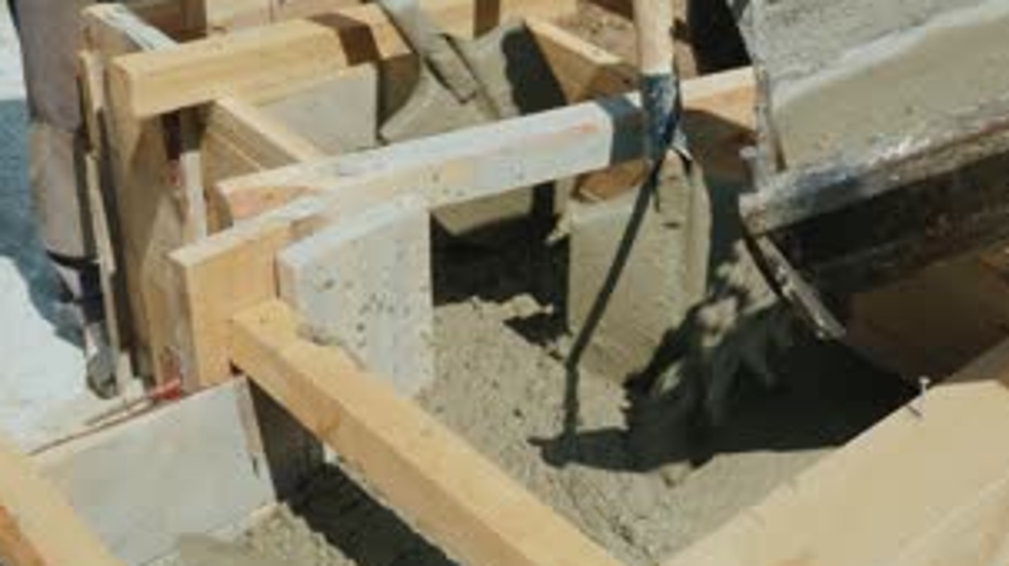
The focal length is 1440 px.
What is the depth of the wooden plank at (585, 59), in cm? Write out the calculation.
Endpoints: (524, 24), (637, 83)
Physical span ≈ 23.7 cm
Span in the image = √((637 - 524)² + (83 - 24)²) = 127 px
Distance from the camera = focal length · physical span / span in the image = 1440 · 23.7 / 127 = 268.7 cm
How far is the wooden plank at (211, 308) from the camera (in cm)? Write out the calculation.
Endpoints: (230, 228), (230, 377)
Physical span ≈ 18.9 cm
Span in the image = 377 - 228 = 149 px
Distance from the camera = focal length · physical span / span in the image = 1440 · 18.9 / 149 = 182.7 cm
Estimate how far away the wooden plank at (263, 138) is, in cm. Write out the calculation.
Endpoints: (205, 153), (323, 153)
Physical span ≈ 19.9 cm
Span in the image = 323 - 205 = 118 px
Distance from the camera = focal length · physical span / span in the image = 1440 · 19.9 / 118 = 242.8 cm
